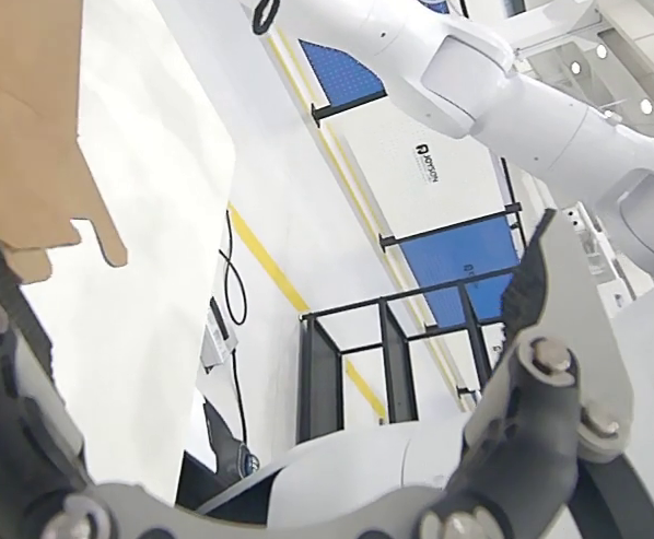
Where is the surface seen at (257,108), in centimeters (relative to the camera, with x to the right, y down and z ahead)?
(-35.7, -83.1, 263.2)

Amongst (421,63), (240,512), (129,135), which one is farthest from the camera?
(240,512)

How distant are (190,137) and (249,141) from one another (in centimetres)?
183.8

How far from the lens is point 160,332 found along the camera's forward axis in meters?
0.496

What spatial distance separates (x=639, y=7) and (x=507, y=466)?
6.220 metres

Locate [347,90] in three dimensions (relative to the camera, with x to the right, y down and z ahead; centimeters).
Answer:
(14.3, -120.0, 343.6)

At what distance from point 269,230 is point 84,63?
194.0 cm

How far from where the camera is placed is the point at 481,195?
405.7cm

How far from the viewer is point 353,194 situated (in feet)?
13.020

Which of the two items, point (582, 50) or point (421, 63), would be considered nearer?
point (421, 63)

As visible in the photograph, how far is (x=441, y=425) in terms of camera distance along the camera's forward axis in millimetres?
588

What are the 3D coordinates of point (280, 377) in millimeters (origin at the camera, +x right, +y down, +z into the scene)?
(-186, 422, 2144)

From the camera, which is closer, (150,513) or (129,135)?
(150,513)

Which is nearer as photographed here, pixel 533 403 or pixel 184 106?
pixel 533 403

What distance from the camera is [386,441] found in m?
0.603

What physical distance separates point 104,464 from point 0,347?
36.2 cm

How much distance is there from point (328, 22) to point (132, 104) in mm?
252

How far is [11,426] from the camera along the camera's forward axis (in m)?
0.070

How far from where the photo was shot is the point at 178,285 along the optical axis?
0.544m

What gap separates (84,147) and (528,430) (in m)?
0.445

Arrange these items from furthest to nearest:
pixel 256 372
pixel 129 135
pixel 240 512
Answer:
pixel 256 372 > pixel 240 512 > pixel 129 135

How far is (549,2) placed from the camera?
4.948 metres

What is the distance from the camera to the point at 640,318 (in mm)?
458
